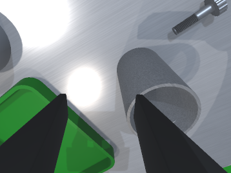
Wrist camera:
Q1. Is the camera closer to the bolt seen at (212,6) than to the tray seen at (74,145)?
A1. Yep

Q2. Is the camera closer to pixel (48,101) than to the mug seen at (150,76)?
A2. Nope

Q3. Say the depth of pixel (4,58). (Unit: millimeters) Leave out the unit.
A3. 217

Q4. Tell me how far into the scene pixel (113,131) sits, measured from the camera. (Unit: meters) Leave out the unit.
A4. 0.325

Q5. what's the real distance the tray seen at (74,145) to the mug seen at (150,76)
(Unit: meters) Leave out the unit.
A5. 0.241

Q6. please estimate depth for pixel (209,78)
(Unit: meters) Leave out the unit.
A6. 0.281

